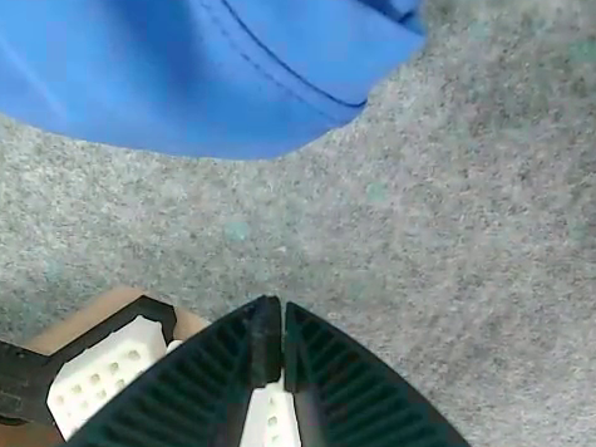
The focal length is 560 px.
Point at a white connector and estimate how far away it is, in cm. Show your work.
Pixel: (106, 373)
Edges: (52, 413), (157, 321)
Span in the image = sqrt((157 - 52)^2 + (413 - 321)^2) = 140 px
Real span ≈ 5.7 cm
Distance = focal length * real span / span in the image = 560 * 5.7 / 140 = 22.8 cm
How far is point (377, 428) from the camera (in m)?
0.09
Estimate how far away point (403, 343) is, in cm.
22.9
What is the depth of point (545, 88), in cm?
17.6
